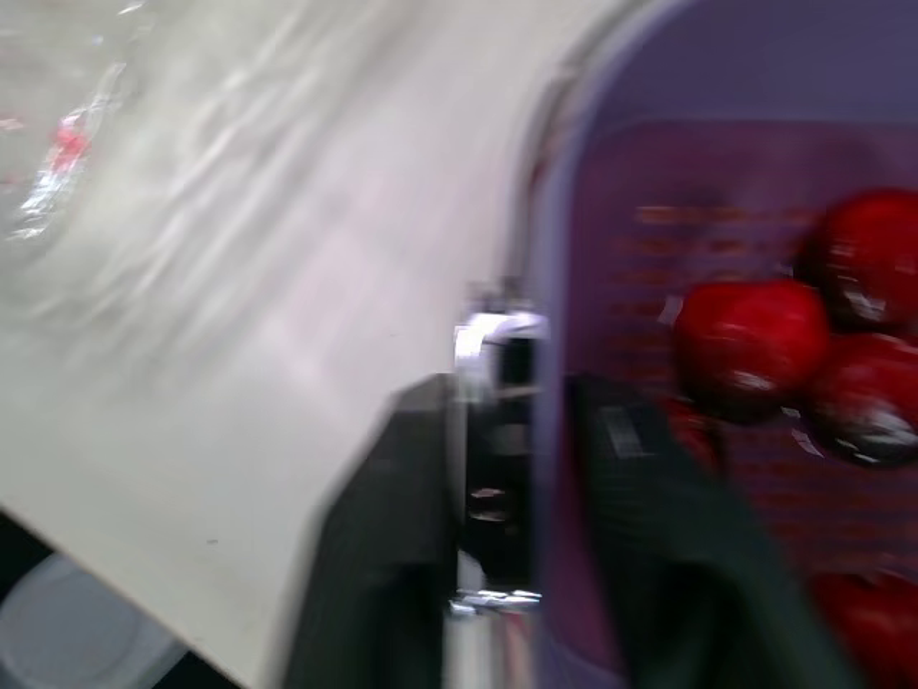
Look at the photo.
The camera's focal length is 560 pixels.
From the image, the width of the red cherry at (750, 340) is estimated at 0.028m.
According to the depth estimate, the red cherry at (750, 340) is 0.105m from the camera.
